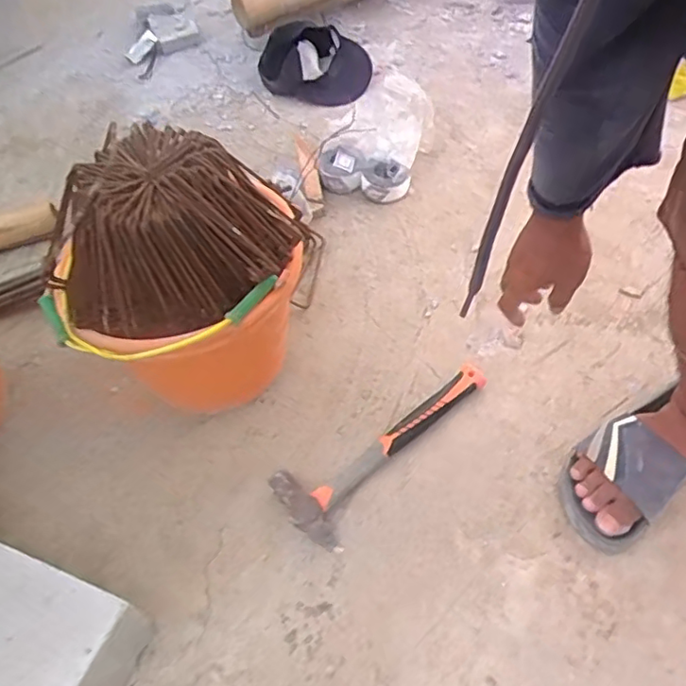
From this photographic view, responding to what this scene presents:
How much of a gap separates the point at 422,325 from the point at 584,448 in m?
0.300

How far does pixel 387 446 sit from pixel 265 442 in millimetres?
175

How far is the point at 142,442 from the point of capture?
32.95 inches

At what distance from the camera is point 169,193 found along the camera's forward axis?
60.6 centimetres

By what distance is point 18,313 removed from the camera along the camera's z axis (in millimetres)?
1023

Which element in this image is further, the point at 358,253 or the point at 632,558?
the point at 358,253

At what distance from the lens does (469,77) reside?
1.363 m

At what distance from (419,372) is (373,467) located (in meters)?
0.168

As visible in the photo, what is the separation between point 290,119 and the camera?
130.0cm

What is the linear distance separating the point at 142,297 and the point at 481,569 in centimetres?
50.4

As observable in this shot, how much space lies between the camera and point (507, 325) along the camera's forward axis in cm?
91.6

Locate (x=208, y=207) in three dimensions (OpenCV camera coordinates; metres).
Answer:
(-0.135, -0.136, 0.597)

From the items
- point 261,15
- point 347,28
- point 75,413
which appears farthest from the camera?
point 347,28

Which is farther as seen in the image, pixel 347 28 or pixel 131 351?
pixel 347 28

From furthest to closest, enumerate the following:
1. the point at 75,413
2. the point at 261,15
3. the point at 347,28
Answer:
1. the point at 347,28
2. the point at 261,15
3. the point at 75,413

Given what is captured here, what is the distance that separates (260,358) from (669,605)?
55.5 centimetres

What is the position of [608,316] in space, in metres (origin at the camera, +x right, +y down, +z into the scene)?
(0.410, -0.042, 0.920)

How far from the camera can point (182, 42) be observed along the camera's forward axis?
1.504 m

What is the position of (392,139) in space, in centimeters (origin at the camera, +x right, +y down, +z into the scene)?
(9.0, -36.9, 107.9)

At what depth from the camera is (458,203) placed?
110.1 cm

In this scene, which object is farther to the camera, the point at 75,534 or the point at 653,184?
the point at 653,184

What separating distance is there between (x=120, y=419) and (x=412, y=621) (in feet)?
1.611

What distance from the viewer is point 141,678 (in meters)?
0.654
